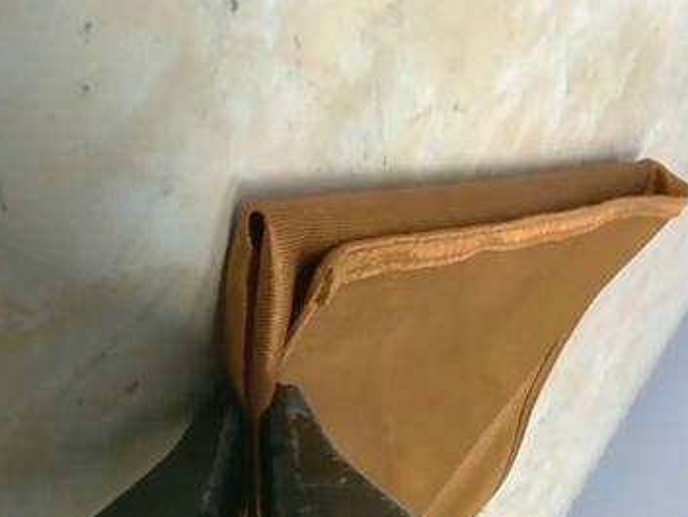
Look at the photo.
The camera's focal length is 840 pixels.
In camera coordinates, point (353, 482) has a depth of 0.098 metres.
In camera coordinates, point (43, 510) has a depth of 0.119 metres.
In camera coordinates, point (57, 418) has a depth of 0.113 metres.
